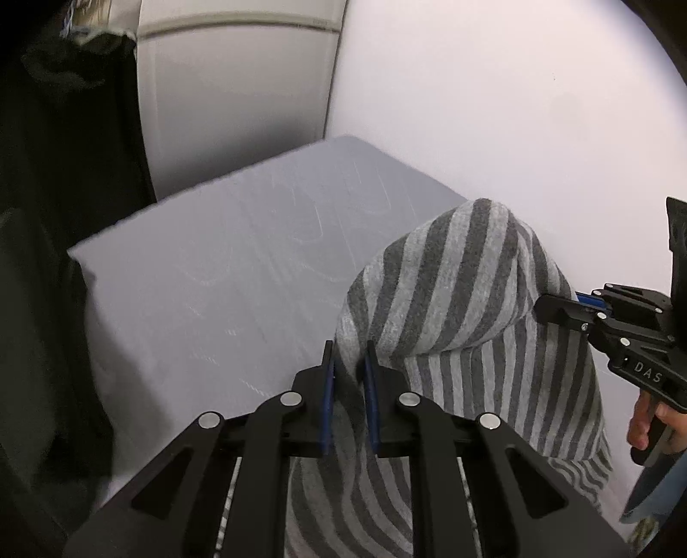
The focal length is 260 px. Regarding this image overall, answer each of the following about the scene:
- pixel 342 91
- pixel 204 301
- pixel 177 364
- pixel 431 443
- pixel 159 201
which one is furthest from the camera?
pixel 342 91

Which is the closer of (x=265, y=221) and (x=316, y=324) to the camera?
(x=316, y=324)

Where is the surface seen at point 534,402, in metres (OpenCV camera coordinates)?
(0.126, 0.080, 0.130)

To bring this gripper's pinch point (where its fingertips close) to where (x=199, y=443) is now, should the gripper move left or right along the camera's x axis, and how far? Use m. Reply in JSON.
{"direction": "left", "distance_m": 0.039}

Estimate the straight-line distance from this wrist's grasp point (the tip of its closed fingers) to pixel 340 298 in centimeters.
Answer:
16.3

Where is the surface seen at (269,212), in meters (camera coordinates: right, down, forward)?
(-0.116, -0.107, 0.375)

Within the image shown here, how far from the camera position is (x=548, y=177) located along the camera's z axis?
0.338 metres

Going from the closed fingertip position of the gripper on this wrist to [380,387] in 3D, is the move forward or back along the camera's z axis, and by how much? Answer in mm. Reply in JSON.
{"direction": "back", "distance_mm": 46}

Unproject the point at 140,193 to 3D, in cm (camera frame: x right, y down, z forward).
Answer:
(-44.8, -19.8, 42.0)

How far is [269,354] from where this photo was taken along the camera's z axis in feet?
0.784

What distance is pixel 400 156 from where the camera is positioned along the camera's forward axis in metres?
0.549

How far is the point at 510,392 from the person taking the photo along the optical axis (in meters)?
0.138

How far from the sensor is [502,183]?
414 millimetres

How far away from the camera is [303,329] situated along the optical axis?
262mm

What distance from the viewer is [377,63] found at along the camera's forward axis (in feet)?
1.465

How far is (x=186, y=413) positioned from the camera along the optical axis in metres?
0.183

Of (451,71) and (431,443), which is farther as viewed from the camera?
(451,71)

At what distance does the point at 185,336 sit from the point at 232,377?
0.229 ft

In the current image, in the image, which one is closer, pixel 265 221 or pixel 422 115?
pixel 265 221

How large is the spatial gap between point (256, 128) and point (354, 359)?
63.4cm

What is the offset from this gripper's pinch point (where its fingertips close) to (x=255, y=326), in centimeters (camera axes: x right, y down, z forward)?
(-9.2, 0.9, 12.4)

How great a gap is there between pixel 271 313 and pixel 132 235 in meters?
0.277

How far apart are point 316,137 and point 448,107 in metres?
0.417

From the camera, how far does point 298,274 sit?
12.13 inches

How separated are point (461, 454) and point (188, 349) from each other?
251 millimetres

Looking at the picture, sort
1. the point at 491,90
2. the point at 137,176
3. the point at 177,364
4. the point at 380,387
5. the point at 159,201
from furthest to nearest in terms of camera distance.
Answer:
the point at 159,201 > the point at 137,176 > the point at 491,90 > the point at 177,364 > the point at 380,387

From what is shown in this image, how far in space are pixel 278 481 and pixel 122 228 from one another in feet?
1.516
